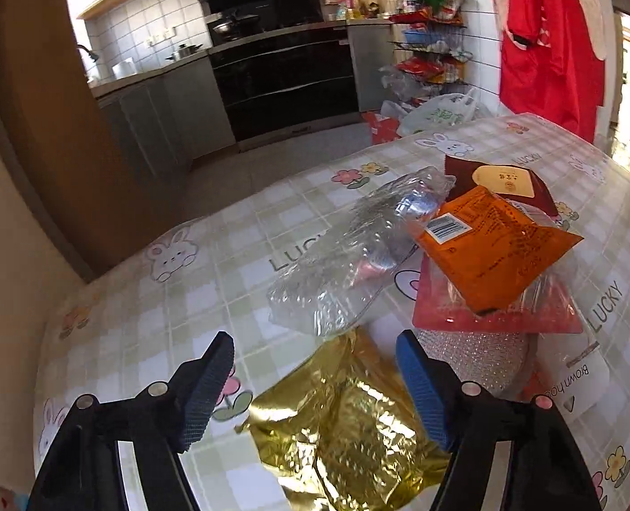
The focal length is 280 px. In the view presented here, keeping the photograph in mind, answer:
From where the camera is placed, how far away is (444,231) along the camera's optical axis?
0.157 m

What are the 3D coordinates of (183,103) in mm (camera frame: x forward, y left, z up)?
(1447, 850, 994)

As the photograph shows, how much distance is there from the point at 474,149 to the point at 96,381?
626 mm

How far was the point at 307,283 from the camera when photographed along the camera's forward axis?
0.168 m

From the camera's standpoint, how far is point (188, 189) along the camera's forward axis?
1.508 metres

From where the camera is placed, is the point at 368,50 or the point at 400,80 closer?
the point at 400,80

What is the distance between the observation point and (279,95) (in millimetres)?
1608

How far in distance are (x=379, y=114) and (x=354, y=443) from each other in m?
1.511

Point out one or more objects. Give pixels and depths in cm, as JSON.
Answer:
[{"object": "gold foil wrapper", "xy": [347, 448], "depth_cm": 12.8}]

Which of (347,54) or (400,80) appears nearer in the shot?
(400,80)

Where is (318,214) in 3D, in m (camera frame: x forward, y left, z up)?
(0.324, -0.004, 0.048)

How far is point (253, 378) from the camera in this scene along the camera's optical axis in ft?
0.636

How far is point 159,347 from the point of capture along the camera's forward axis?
226mm

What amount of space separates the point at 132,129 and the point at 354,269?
3.816 feet

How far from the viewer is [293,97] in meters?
1.643

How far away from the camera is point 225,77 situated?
4.671 ft

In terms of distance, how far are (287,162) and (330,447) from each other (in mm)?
1573

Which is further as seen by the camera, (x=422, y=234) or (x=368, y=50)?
(x=368, y=50)
